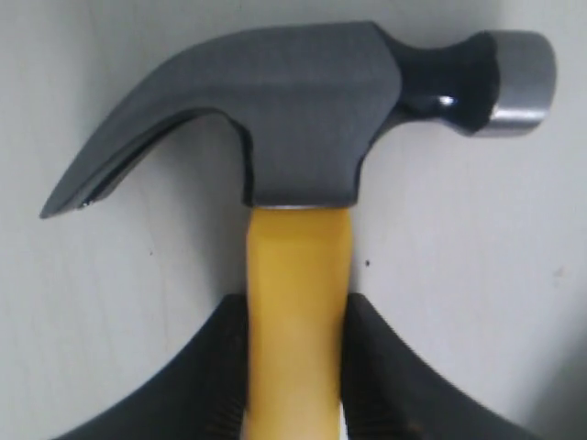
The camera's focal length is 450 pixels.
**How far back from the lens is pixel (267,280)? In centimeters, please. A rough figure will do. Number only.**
9

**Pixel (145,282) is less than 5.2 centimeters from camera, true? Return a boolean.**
False

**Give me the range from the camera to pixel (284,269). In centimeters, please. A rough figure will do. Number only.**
9

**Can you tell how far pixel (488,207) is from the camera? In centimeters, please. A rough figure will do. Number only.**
12

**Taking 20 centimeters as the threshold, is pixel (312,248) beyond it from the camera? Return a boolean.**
False

